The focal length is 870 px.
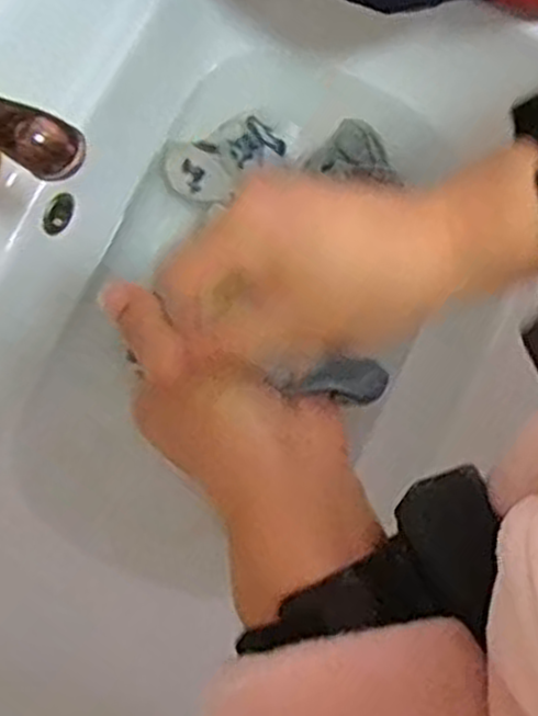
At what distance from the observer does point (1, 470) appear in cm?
61.9

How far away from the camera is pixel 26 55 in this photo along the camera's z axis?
0.611m

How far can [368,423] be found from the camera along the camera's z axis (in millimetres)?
606

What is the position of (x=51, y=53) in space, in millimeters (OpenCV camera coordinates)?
(-150, -215, 617)

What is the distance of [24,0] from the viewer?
23.62 inches

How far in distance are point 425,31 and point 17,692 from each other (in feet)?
1.732

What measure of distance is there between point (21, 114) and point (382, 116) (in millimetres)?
339

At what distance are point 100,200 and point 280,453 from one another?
1.234ft

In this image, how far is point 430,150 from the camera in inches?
25.95

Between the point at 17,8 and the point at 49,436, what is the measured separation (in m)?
0.295

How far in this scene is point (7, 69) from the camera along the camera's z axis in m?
0.608

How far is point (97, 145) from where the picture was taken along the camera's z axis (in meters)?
0.641

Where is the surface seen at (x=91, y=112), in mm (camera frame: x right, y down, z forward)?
(-125, -180, 637)

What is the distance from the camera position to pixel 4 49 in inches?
23.76

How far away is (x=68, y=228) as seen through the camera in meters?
0.639

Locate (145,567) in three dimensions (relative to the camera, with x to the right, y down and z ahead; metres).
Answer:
(-0.084, 0.146, 0.641)
